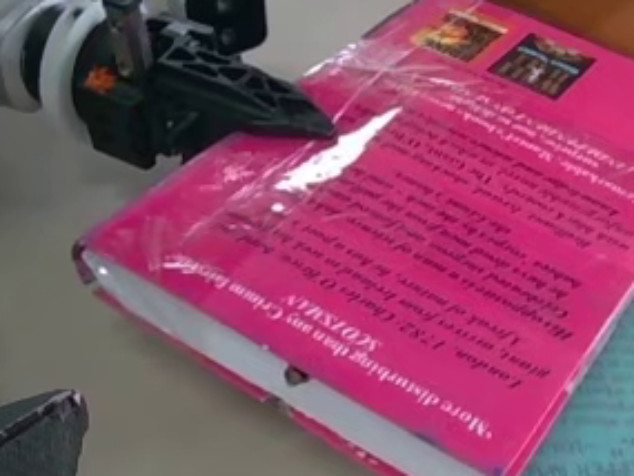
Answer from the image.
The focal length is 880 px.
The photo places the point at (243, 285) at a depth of 28.4 cm.
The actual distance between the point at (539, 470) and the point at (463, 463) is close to 5.9 cm.
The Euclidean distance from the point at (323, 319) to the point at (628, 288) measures 10.6 cm.
